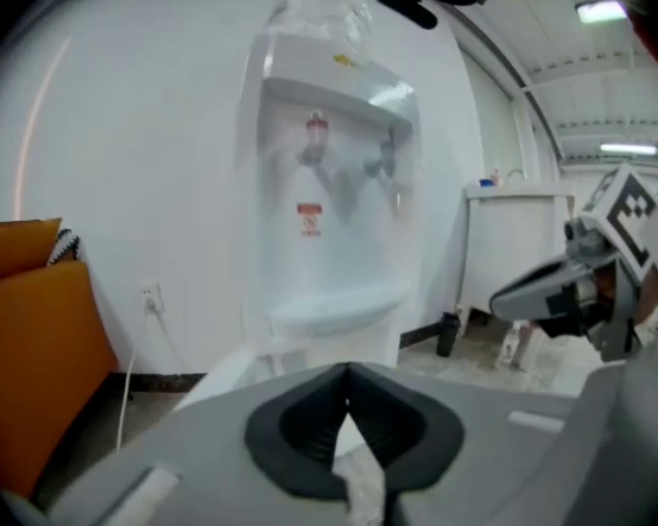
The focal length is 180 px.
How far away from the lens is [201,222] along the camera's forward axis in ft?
1.405

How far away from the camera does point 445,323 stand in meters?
0.629

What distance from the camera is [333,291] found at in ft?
0.823

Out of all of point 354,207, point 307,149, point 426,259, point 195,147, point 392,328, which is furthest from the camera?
point 426,259

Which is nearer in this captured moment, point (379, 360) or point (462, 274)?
point (379, 360)

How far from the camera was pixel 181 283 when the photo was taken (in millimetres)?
434

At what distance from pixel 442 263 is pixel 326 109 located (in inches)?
29.70

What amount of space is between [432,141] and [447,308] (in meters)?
0.786

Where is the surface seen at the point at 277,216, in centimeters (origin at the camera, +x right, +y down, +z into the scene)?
(-6.2, -5.6, 20.9)

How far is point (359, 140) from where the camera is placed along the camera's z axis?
23.4 cm

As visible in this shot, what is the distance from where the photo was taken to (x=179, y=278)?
0.431 meters

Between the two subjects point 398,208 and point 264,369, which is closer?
point 264,369

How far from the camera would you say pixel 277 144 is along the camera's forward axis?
0.635 ft

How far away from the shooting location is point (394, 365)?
1.190 ft

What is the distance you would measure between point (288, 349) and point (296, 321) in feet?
0.156

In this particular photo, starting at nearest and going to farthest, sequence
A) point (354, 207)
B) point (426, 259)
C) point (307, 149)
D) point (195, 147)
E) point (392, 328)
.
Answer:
point (307, 149)
point (354, 207)
point (392, 328)
point (195, 147)
point (426, 259)

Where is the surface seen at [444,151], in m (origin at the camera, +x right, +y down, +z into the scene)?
(0.514, -0.518, 0.658)

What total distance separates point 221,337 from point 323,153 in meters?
0.565

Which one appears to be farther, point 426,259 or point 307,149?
point 426,259

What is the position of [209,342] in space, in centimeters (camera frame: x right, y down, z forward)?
(-38.0, 24.5, 47.9)

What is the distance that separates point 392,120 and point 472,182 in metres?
0.814

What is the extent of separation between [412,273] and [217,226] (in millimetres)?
483

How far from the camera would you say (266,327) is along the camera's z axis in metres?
0.202
